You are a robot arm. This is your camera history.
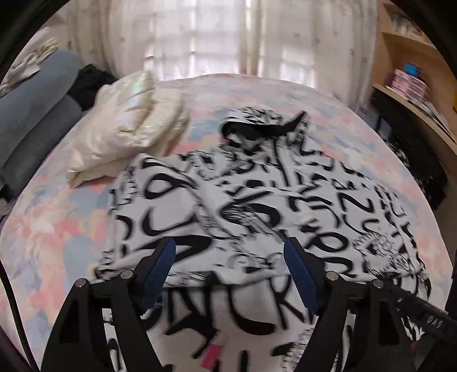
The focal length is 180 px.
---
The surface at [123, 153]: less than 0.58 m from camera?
Yep.
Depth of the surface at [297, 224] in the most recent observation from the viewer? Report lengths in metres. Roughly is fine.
0.26
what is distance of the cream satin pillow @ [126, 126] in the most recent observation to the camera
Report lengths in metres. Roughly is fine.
0.28
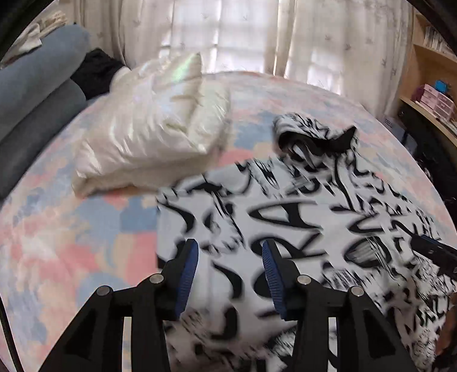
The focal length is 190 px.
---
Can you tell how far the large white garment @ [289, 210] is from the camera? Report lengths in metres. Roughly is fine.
0.27
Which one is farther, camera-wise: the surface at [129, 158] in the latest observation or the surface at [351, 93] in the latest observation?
surface at [351, 93] in the latest observation
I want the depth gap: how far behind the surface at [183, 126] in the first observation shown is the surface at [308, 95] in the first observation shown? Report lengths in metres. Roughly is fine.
0.33
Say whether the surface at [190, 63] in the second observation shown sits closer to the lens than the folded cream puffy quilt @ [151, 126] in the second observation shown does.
Nope.
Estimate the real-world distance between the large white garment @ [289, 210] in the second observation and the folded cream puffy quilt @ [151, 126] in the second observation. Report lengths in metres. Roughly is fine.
0.23
